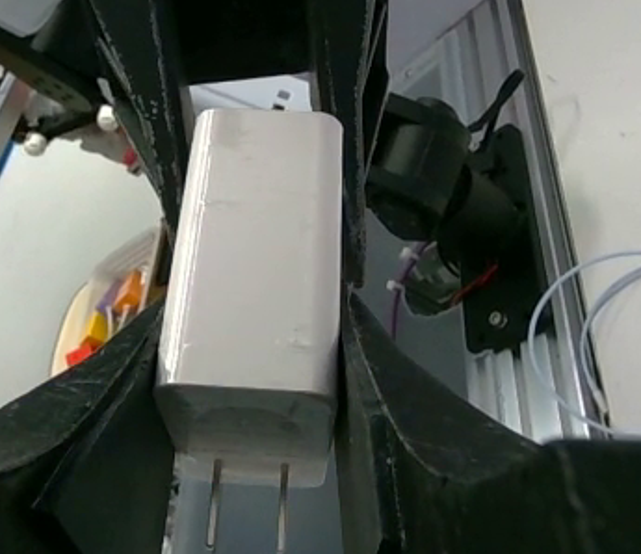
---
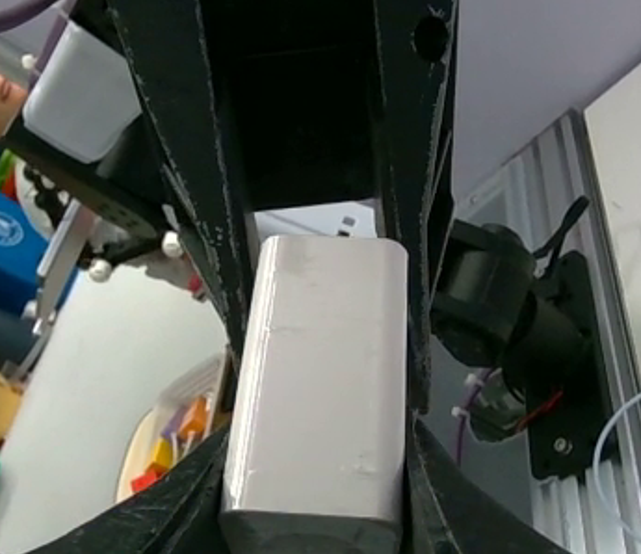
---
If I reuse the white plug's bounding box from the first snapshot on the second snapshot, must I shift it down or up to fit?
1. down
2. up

1.

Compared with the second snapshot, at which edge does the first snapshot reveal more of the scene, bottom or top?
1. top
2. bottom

2.

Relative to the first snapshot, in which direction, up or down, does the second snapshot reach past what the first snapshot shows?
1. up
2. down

1.

